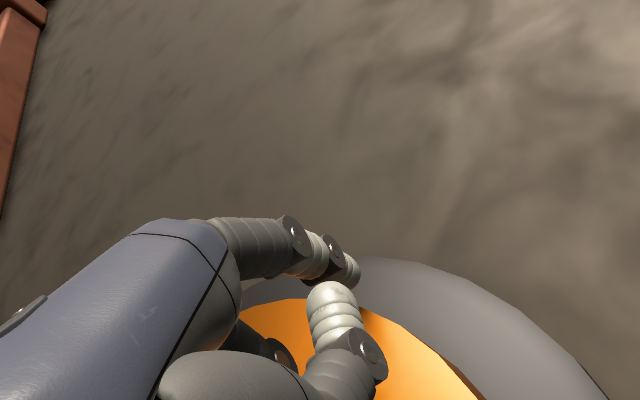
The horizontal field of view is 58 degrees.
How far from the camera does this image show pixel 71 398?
0.258 ft

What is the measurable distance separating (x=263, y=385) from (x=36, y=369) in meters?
0.039

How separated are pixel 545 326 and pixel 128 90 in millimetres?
494

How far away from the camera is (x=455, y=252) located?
253mm

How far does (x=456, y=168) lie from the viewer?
276 mm

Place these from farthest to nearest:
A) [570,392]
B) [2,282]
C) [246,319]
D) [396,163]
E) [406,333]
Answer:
[2,282] → [396,163] → [246,319] → [406,333] → [570,392]

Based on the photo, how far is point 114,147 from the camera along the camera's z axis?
21.18 inches

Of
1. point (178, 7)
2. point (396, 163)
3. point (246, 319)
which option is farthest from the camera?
point (178, 7)

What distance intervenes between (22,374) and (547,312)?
0.611 ft

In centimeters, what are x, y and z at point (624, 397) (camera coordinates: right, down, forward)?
(9.8, 6.4, 18.6)

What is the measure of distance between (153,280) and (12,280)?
0.491 metres

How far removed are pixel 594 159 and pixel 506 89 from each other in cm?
6.4

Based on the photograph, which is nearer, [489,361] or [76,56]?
[489,361]

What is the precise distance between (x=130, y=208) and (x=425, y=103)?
261mm

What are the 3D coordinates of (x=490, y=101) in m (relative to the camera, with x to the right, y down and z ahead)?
(0.084, -0.048, 0.284)

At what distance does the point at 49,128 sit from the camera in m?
0.683

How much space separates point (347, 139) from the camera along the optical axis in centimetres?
33.7

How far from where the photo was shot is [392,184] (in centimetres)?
29.7

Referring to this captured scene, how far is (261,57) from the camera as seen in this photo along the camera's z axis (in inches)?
17.74

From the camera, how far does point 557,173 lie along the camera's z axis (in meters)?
0.242

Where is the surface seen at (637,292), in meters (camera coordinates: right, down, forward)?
(0.110, 0.032, 0.200)

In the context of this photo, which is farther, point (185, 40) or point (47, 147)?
point (47, 147)

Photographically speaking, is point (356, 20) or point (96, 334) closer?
point (96, 334)
